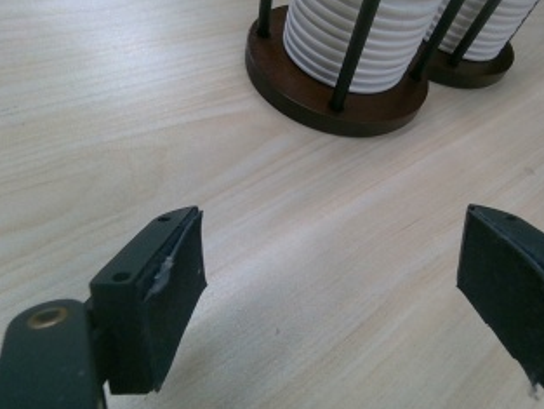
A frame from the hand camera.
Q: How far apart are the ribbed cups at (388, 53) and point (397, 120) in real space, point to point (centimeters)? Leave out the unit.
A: 3.4
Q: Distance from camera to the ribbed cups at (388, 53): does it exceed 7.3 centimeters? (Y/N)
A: Y
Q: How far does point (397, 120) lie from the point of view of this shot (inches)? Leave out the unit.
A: 7.6
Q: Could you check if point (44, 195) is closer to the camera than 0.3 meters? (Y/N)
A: Y
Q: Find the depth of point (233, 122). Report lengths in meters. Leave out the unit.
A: 0.182
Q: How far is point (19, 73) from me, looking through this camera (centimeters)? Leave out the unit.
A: 17.6
